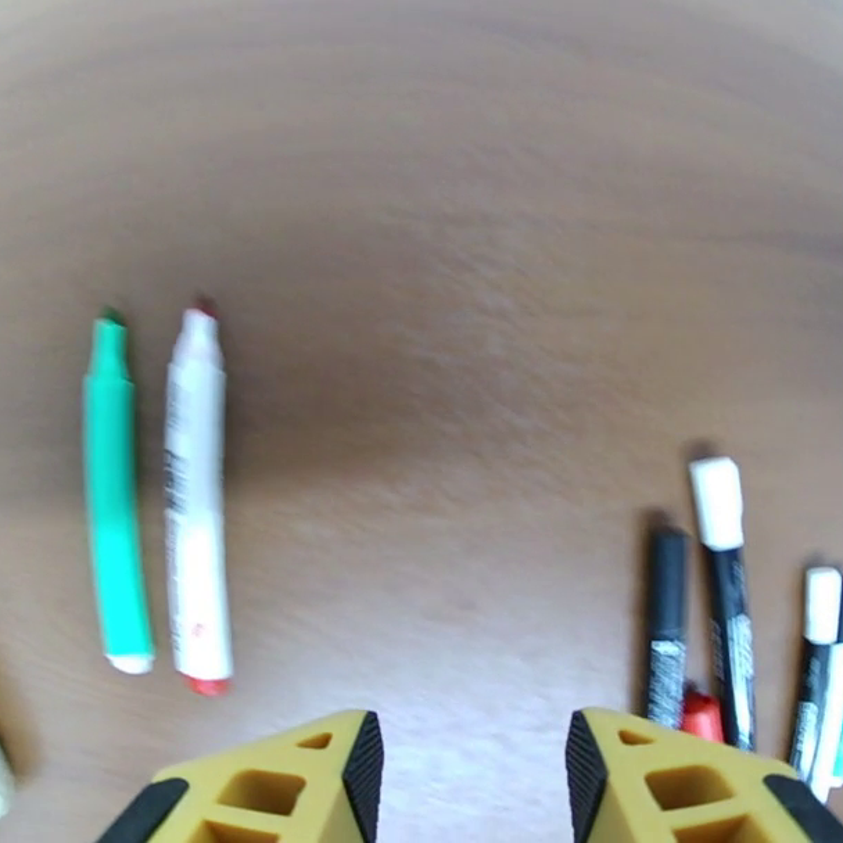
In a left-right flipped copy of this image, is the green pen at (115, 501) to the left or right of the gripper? right
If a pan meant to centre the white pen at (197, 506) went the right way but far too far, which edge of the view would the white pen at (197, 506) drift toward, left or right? right
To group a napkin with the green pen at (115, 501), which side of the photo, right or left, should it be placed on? left
